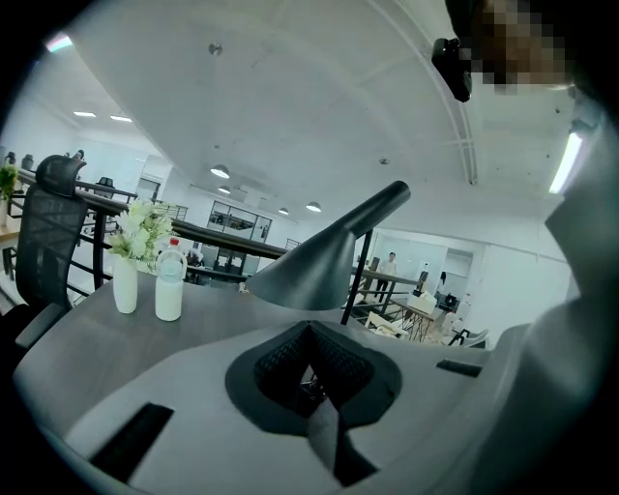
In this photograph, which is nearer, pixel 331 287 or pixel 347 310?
pixel 331 287

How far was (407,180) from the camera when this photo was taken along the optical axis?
3.16 meters

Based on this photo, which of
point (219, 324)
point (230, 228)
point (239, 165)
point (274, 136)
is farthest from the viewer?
point (230, 228)

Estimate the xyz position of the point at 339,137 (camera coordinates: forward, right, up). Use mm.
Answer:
(2706, 647, 2358)

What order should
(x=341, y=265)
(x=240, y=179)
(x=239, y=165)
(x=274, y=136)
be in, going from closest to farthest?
1. (x=341, y=265)
2. (x=274, y=136)
3. (x=239, y=165)
4. (x=240, y=179)

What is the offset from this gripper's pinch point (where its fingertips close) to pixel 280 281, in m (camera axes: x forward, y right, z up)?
(0.061, -0.044, 0.010)

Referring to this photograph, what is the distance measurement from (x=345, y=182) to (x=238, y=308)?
442.5 centimetres

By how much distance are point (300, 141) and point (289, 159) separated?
789 mm

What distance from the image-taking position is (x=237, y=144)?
328.1cm

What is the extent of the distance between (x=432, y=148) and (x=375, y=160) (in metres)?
1.30

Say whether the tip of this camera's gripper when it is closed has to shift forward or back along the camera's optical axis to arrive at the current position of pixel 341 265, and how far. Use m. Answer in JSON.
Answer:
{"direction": "forward", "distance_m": 0.083}

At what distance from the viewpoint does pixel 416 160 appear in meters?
2.50

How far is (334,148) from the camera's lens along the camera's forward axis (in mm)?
3056

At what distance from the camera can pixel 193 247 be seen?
6175mm

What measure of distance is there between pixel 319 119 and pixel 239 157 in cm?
280.9

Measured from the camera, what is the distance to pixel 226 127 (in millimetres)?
2627

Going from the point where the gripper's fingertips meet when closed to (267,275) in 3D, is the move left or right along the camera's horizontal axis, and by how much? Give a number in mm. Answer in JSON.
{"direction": "left", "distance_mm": 64}

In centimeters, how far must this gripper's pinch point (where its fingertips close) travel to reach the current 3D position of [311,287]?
5.9

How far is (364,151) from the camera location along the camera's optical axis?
2.85 m

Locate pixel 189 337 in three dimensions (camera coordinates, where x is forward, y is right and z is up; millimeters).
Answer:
(297, -339, -258)

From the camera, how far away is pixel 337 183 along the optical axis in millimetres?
4297

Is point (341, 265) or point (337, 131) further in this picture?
point (337, 131)

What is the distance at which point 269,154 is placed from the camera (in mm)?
3686

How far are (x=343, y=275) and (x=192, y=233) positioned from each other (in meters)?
0.77

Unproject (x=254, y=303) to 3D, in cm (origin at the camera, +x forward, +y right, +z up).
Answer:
(65.4, -26.8, -27.7)

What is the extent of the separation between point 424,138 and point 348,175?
2147 mm

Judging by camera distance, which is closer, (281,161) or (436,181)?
(436,181)
